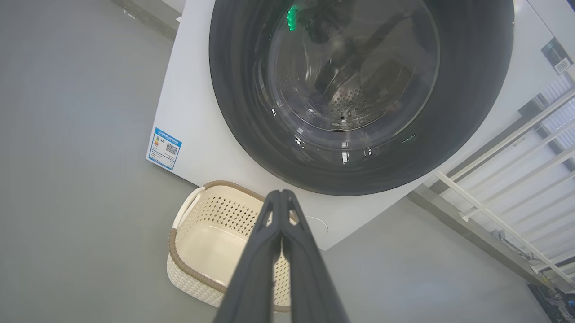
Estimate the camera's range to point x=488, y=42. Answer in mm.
308mm.

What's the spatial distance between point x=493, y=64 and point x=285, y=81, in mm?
336mm.

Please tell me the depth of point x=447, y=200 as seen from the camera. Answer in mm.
1489mm.

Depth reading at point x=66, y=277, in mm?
321mm.

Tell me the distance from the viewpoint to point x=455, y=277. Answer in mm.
1003mm.

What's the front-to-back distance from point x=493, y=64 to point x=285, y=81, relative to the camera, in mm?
123mm.

